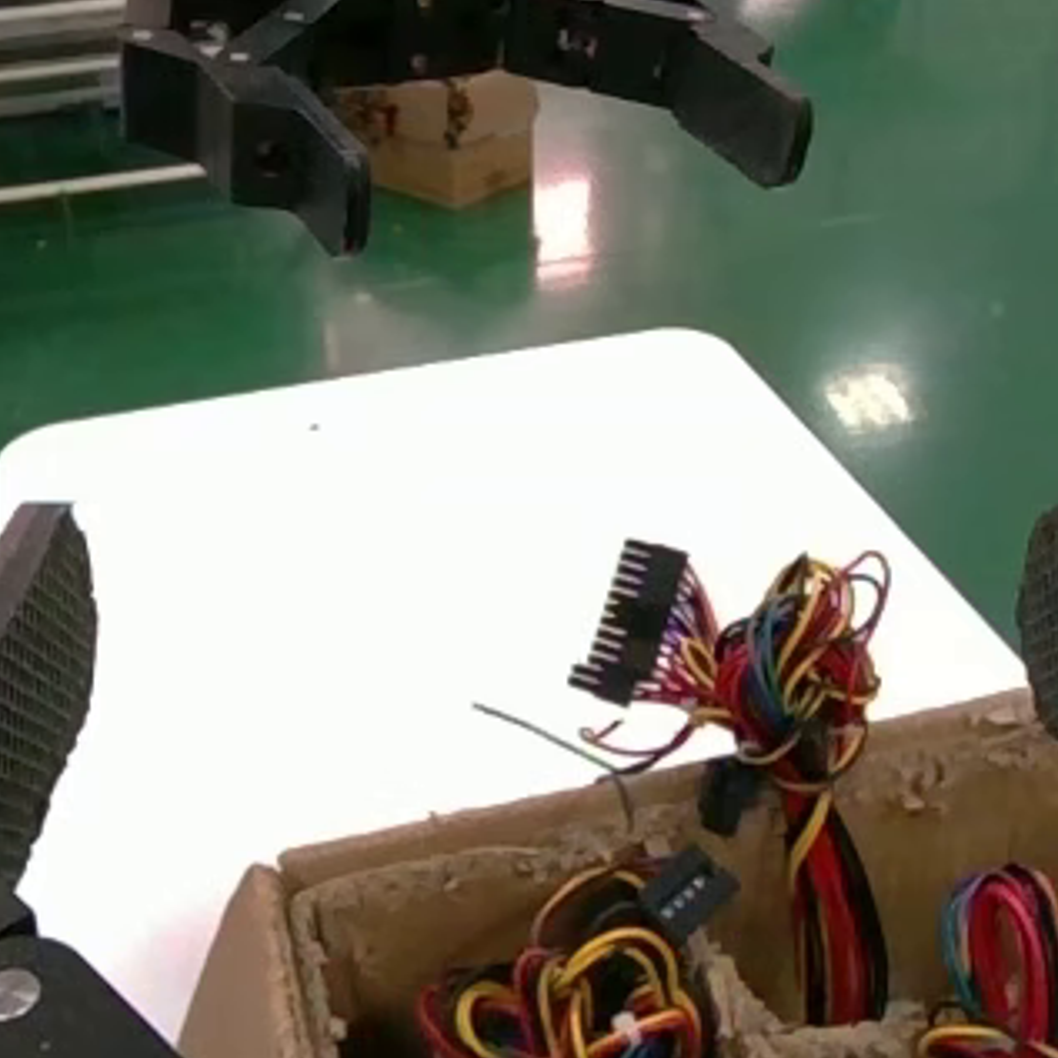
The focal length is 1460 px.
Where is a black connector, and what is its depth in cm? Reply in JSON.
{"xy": [609, 675], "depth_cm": 43.5}
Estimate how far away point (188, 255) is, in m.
2.909
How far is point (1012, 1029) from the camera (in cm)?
33.4
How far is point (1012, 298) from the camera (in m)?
2.489
